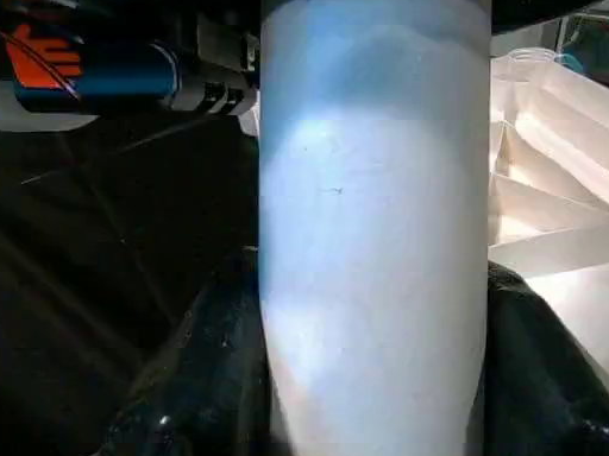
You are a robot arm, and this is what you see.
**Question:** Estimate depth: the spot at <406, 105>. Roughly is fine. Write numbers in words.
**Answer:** Seven centimetres

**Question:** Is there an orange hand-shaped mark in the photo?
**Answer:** Yes, there is an orange hand-shaped mark at the upper left.

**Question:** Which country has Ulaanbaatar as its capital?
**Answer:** Ulaanbaatar is the capital of Mongolia.

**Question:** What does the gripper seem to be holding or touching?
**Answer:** It seems to be holding a smooth white cylindrical object that tapers toward one end.

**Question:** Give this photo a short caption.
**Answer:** Close-up from a robot's gripper camera

